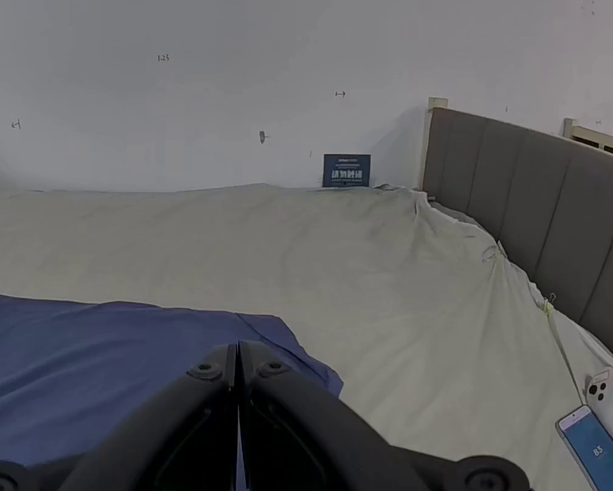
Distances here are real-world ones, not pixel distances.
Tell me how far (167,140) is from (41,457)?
104.6 centimetres

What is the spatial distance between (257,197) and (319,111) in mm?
374

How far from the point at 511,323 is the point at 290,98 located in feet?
3.082

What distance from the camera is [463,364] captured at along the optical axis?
1.563 feet

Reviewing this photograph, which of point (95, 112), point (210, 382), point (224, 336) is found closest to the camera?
point (210, 382)

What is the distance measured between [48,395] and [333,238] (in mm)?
659

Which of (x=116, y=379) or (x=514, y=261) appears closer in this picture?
(x=116, y=379)

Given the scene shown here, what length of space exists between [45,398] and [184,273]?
36.1 cm

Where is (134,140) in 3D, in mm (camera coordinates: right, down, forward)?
(-600, -363, 1066)

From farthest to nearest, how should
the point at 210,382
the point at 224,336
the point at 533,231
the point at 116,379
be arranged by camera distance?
1. the point at 533,231
2. the point at 224,336
3. the point at 116,379
4. the point at 210,382

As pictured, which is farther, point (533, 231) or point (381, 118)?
point (381, 118)

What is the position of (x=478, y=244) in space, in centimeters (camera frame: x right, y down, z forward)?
(40.3, 0.9, 75.7)

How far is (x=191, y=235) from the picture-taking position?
2.633ft

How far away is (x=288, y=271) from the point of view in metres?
0.691

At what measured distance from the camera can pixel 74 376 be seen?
1.252 ft

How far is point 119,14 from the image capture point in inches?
33.69

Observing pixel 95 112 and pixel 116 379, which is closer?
pixel 116 379

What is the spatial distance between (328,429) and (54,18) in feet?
4.620

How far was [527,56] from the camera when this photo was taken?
3.759 ft

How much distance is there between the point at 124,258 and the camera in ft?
2.193

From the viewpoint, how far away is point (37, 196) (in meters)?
0.953

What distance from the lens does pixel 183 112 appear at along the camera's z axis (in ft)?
3.464

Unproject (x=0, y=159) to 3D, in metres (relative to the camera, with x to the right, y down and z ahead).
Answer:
(-1.231, -0.312, 0.985)
